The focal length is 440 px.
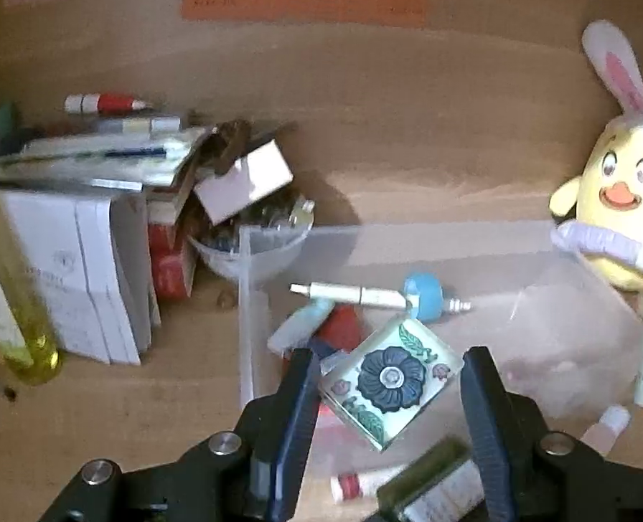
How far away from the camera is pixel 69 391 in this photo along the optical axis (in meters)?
0.277

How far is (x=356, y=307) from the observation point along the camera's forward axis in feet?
1.176

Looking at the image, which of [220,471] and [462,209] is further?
[462,209]

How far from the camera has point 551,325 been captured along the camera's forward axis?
0.344 m

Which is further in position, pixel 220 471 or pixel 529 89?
pixel 529 89

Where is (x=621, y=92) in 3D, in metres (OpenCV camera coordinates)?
(0.304, -0.177, 0.355)

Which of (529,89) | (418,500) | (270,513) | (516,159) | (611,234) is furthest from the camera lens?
(516,159)

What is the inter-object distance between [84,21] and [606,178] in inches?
19.92

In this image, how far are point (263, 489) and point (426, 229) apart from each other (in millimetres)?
279

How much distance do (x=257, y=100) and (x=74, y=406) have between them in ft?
0.944

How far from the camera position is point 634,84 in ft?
1.108

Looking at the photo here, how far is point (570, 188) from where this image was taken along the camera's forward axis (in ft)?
1.417

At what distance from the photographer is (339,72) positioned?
1.185 feet

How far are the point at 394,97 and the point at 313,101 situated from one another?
2.92 inches

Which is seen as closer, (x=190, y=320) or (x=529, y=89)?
(x=190, y=320)

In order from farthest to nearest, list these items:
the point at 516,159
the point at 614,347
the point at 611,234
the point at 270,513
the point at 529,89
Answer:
the point at 516,159
the point at 529,89
the point at 611,234
the point at 614,347
the point at 270,513

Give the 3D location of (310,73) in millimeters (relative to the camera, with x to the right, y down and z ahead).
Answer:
(-13, -162, 359)

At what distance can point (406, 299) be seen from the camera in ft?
1.112

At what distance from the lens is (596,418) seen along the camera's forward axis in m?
0.264

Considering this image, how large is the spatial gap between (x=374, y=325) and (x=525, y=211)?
25.1 cm

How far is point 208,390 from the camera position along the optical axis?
292 mm

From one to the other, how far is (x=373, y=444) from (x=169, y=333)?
0.852ft

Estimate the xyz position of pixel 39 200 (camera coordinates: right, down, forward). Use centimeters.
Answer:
(-17.5, -3.5, 22.9)
